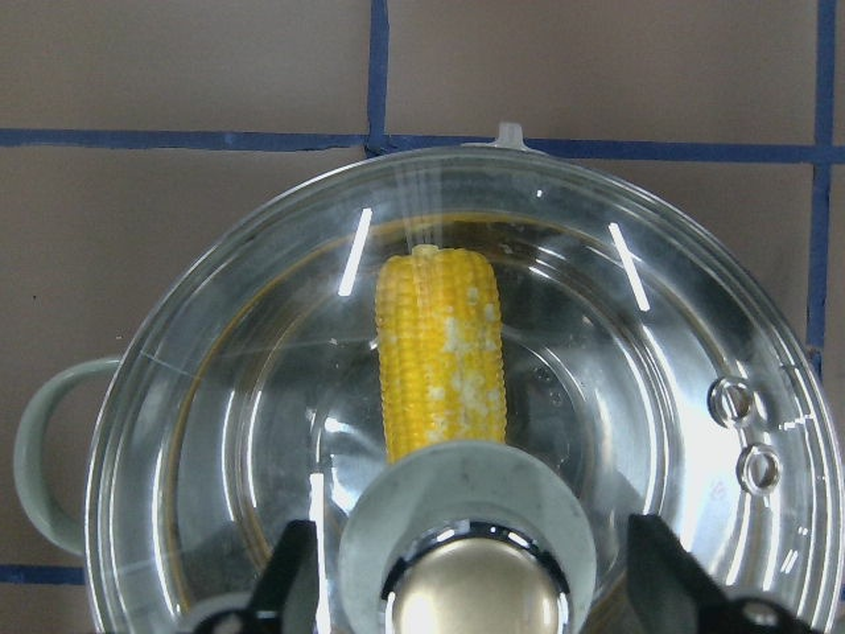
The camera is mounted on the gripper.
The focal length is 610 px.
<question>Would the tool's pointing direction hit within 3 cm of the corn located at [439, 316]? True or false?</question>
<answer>false</answer>
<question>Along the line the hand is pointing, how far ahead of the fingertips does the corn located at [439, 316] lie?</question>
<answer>approximately 8.0 cm</answer>
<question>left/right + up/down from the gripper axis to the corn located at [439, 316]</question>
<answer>left by 0.7 cm; up by 5.2 cm</answer>
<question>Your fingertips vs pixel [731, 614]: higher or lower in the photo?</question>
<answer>higher</answer>
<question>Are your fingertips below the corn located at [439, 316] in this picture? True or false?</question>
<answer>true</answer>
